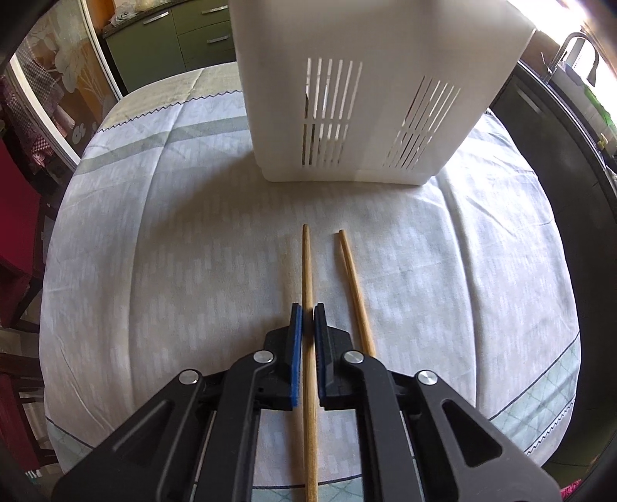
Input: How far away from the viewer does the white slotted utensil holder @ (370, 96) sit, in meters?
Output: Its depth is about 0.092 meters.
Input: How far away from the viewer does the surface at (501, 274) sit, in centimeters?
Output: Roughly 14.6 centimeters.
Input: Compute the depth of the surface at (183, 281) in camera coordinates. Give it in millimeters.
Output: The depth is 134 millimeters.
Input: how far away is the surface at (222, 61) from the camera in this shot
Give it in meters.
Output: Roughly 1.065 meters.
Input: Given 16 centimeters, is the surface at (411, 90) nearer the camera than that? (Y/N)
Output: Y.
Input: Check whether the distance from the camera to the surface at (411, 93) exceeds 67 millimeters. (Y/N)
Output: Y.
